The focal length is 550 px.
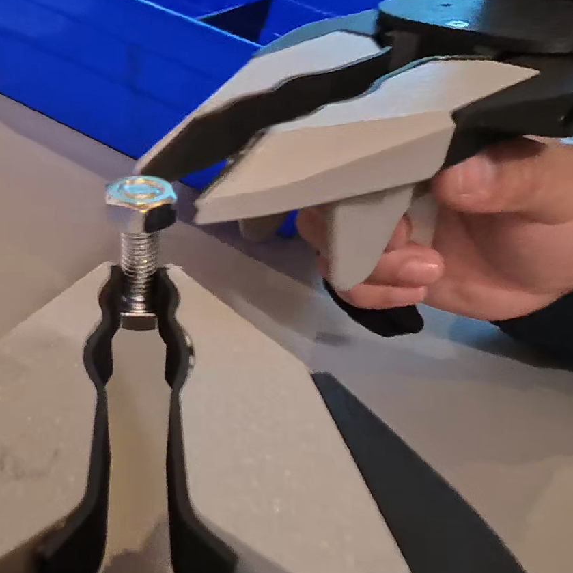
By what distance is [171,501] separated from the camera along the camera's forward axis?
72mm

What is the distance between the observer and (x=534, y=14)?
8.15 inches

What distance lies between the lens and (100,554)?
7.1cm

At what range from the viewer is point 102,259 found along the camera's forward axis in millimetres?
289

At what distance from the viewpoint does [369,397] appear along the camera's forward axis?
0.278 meters

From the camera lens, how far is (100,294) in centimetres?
11.0

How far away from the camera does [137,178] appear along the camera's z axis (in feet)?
0.426

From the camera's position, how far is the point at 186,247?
0.320 metres

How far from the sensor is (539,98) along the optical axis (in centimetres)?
15.9
